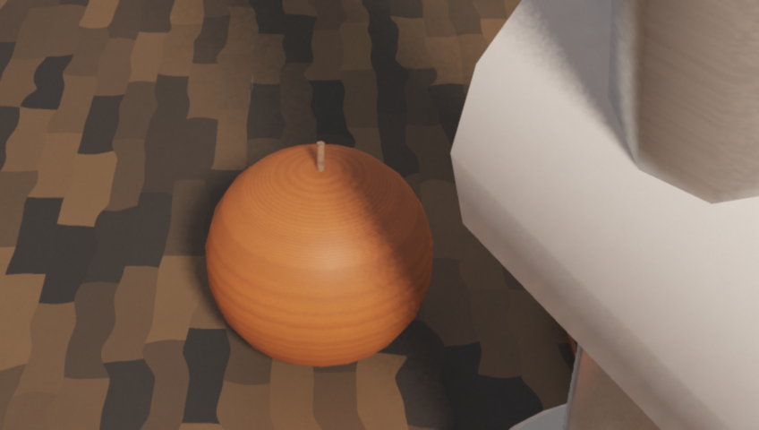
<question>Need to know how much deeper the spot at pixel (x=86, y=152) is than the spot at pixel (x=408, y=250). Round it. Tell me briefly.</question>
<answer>5 in more distance.</answer>
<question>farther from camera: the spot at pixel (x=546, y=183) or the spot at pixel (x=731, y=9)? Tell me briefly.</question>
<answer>The farther one is the spot at pixel (x=546, y=183).</answer>
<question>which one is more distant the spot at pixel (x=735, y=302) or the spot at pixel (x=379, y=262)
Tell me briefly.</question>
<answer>The farther one is the spot at pixel (x=379, y=262).</answer>
